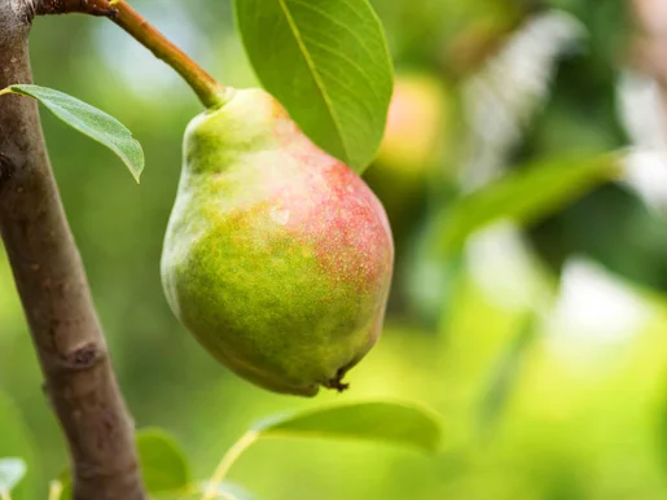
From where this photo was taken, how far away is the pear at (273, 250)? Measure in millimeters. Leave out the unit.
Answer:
394
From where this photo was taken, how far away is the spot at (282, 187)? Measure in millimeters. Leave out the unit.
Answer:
404
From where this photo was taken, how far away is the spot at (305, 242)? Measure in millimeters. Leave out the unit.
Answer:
395
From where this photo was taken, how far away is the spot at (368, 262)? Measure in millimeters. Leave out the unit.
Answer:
402
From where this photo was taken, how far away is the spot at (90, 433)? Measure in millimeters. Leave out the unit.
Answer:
421
